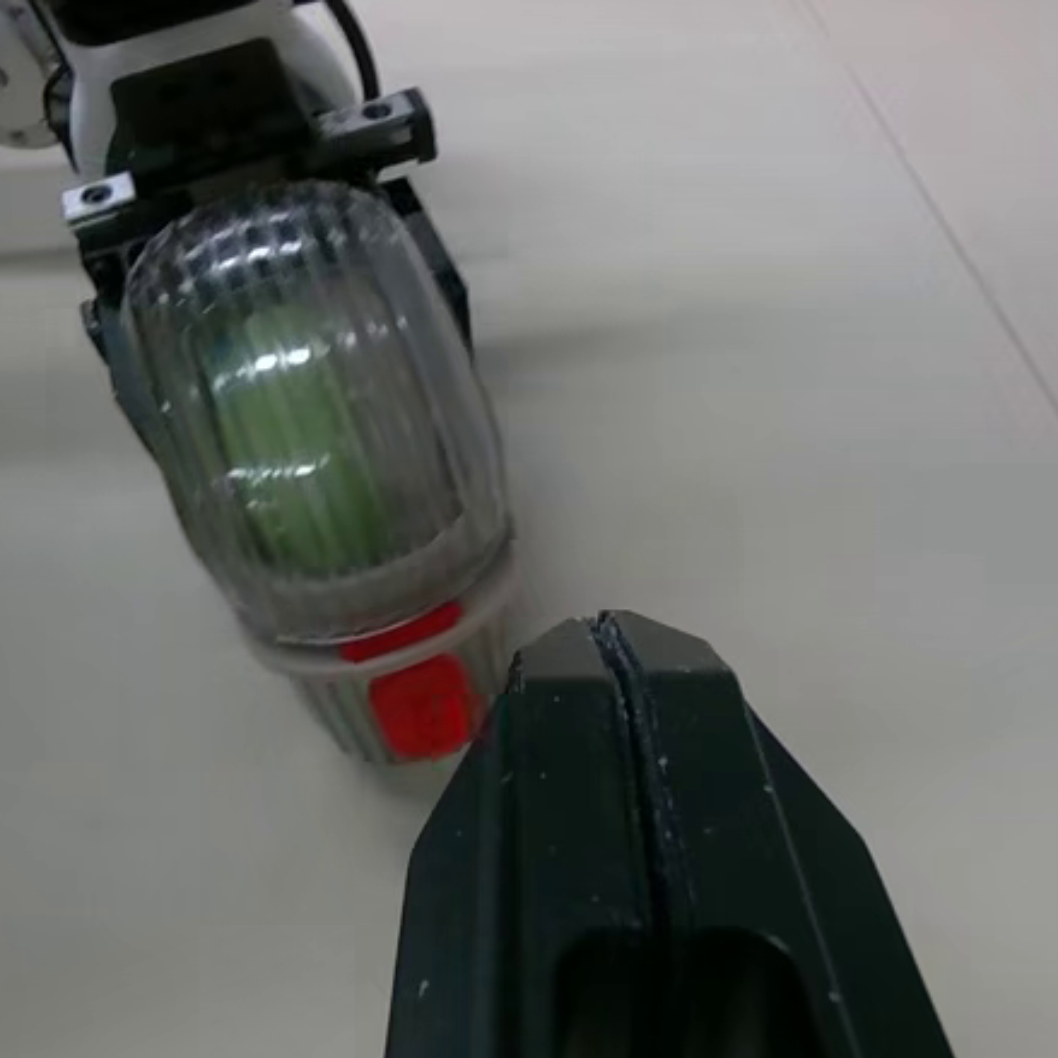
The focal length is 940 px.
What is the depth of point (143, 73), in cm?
18.6
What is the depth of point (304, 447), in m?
0.139
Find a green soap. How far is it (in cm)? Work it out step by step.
Location: (302, 475)
Endpoints: (247, 319), (335, 572)
Apparent span = sqrt((335 - 247)**2 + (572 - 319)**2) = 268 px
Physical span ~ 4.0 cm
Depth = focal length * physical span / apparent span = 940 * 4.0 / 268 = 14.0 cm
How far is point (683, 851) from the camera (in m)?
0.061
